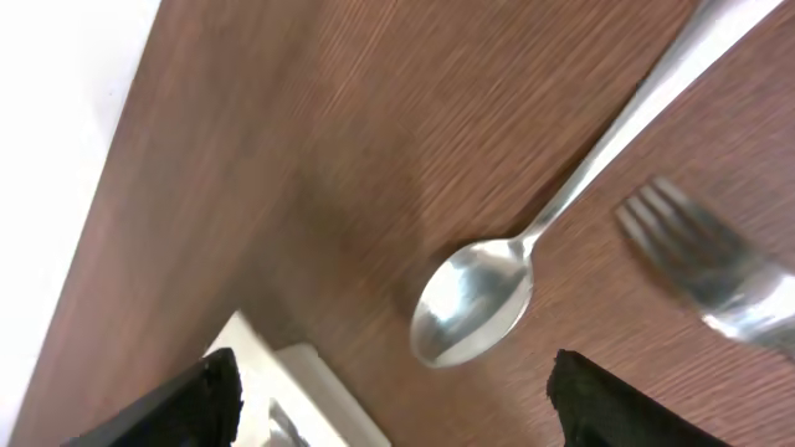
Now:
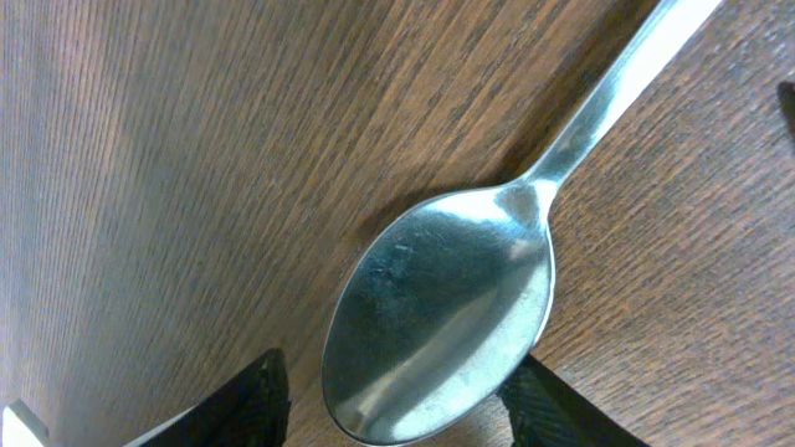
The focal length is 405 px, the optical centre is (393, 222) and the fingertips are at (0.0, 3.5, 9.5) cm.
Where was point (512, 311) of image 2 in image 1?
[508, 301]
